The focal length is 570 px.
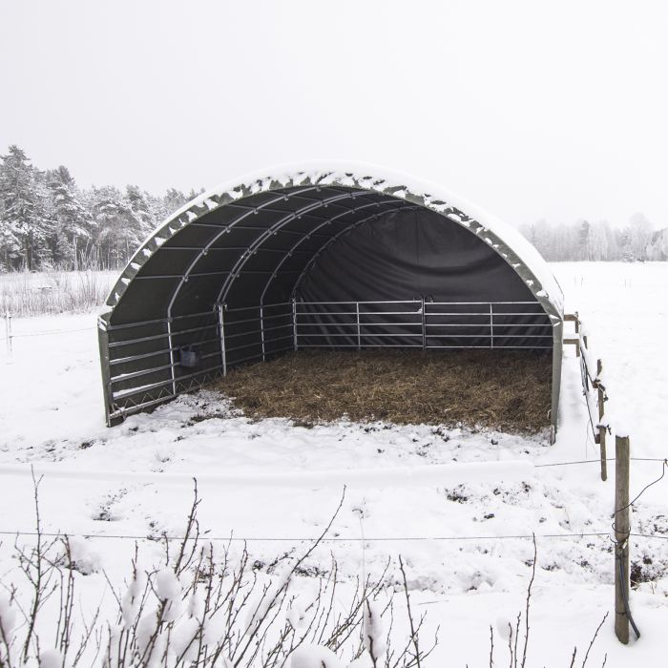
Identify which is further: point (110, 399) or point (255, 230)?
point (255, 230)

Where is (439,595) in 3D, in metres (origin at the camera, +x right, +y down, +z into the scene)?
(0.65, 1.61, 3.49)

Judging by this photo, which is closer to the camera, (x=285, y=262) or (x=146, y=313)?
(x=146, y=313)

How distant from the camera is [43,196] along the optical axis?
129 feet

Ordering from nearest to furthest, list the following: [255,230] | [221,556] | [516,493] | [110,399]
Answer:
[221,556], [516,493], [110,399], [255,230]

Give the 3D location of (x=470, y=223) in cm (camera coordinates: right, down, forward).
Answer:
(140, -113, 584)

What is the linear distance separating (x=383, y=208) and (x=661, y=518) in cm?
765

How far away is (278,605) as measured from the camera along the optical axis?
132 inches

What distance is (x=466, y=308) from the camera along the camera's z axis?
1117 centimetres

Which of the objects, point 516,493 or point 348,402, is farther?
point 348,402

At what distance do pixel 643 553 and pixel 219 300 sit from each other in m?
7.25

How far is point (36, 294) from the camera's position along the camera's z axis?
65.2ft

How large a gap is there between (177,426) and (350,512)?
3347 millimetres

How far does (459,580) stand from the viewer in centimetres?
365

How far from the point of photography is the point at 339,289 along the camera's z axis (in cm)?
1186

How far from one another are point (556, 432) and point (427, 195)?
292 cm

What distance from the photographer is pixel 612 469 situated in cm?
516

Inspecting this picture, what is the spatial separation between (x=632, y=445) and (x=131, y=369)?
6.11 meters

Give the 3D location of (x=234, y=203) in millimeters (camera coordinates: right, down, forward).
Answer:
(-1245, -1627, 7113)

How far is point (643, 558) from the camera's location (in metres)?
3.79

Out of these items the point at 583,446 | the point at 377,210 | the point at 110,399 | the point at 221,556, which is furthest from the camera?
the point at 377,210

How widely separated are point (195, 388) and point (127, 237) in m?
36.9

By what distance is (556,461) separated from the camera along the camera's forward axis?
5.52 meters
